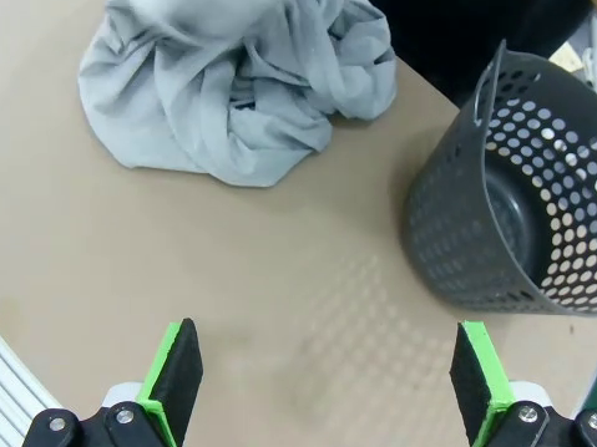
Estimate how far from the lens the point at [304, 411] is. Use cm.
Roughly 42.7 centimetres.
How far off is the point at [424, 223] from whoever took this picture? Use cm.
Roughly 42.6 centimetres.
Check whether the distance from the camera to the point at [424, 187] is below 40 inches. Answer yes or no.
Yes.
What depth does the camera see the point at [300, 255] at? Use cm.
Roughly 47.4 centimetres.
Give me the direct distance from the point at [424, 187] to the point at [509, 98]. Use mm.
Roughly 143 millimetres.
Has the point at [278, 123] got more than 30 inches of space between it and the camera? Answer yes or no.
No.
